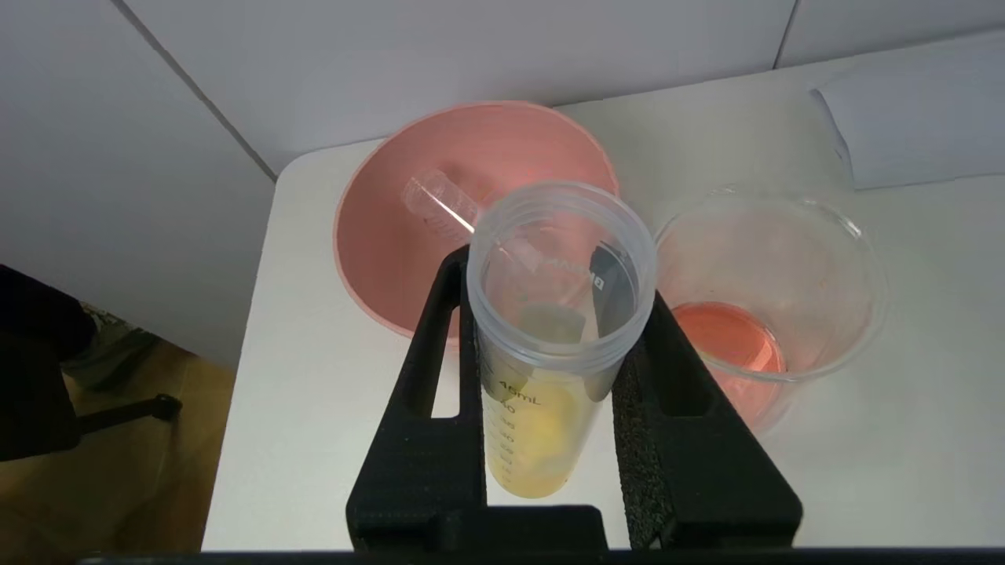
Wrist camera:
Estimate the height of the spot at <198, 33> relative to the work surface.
4.6 in

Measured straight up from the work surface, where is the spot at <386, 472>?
8.5 in

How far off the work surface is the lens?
11.2 in

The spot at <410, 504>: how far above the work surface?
8.5 in

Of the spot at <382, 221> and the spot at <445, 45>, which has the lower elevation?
the spot at <382, 221>

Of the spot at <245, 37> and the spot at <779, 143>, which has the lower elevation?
the spot at <779, 143>

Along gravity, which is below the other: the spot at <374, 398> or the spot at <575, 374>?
the spot at <374, 398>

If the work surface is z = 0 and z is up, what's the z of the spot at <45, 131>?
2.8 in

